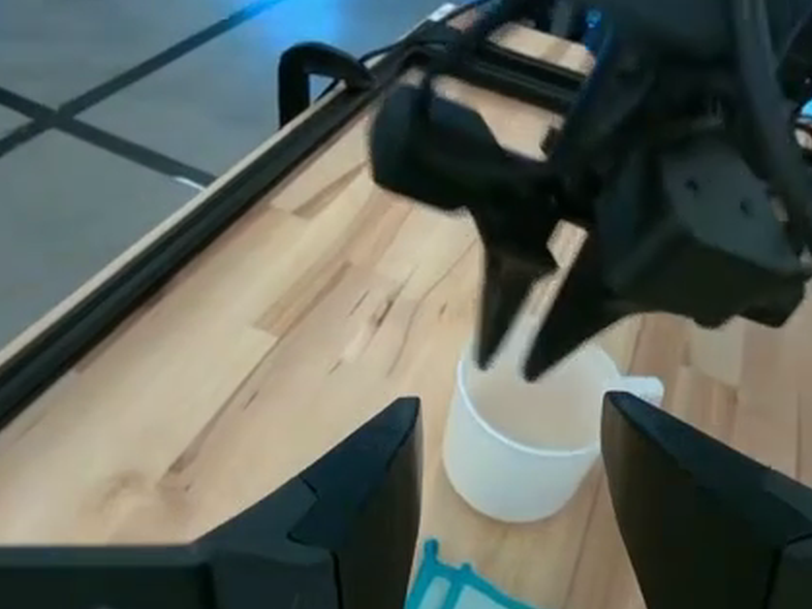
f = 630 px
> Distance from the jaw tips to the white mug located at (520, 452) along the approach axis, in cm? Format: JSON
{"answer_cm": 16.7}
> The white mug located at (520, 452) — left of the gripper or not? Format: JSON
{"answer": false}
